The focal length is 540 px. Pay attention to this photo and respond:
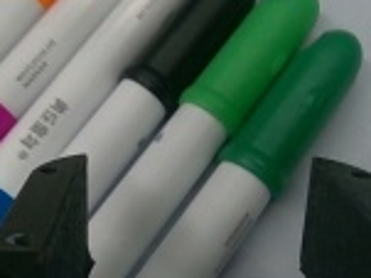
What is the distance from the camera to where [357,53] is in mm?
141

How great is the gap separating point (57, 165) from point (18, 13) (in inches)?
3.04

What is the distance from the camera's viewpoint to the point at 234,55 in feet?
0.452

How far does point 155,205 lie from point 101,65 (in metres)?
0.042

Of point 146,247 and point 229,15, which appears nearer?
point 146,247

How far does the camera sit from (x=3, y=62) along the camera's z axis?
0.471 feet

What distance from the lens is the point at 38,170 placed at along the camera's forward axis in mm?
89

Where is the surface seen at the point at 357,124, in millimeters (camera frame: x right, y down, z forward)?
(44, -4, 143)

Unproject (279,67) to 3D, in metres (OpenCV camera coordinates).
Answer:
(0.023, -0.018, 0.139)

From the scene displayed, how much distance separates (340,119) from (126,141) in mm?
57

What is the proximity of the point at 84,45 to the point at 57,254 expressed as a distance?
8.5 cm

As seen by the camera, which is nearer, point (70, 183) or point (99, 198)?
point (70, 183)

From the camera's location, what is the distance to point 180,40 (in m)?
0.142

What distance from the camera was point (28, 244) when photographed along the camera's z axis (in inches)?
2.66

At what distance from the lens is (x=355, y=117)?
0.144 metres

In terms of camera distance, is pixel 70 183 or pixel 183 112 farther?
pixel 183 112

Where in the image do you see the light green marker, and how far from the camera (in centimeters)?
[239, 67], 13.6 centimeters

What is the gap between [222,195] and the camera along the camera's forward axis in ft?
0.404

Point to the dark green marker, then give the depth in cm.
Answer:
(293, 109), 13.1 cm
